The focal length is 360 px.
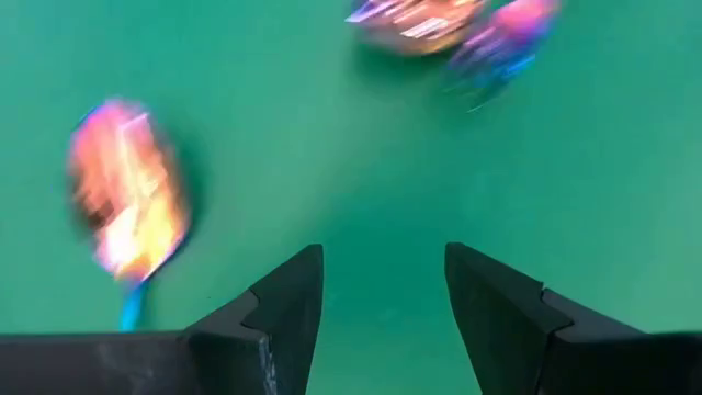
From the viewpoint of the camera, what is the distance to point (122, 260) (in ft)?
0.487

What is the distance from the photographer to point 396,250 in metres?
0.156

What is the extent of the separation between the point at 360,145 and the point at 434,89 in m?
0.043

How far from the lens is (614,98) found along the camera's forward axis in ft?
0.539

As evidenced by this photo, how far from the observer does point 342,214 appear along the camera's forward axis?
0.512 ft

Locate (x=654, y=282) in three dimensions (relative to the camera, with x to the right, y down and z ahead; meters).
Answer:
(0.137, 0.037, 0.160)

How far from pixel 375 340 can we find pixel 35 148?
0.550 feet

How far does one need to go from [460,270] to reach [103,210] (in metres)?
0.139

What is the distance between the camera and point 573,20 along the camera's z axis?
16.6 centimetres

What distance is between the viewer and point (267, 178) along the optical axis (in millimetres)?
155

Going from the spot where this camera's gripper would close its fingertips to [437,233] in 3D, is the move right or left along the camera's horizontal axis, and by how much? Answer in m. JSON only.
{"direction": "right", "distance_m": 0.027}

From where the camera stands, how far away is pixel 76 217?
5.91 inches

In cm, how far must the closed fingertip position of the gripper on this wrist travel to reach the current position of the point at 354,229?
4.8

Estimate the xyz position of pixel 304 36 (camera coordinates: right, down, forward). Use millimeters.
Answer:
(-22, -74, 159)

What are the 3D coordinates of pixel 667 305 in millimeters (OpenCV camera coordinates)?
(142, 47, 160)

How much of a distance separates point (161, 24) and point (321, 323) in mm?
149

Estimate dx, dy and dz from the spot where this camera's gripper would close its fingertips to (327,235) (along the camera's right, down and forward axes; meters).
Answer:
(-0.022, -0.004, 0.046)

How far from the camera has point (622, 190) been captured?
6.37 inches

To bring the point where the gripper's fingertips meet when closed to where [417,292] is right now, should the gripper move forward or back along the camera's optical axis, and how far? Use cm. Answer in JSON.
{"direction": "forward", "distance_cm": 4.6}

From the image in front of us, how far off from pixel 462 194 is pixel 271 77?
100 mm

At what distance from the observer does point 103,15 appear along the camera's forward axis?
0.510ft
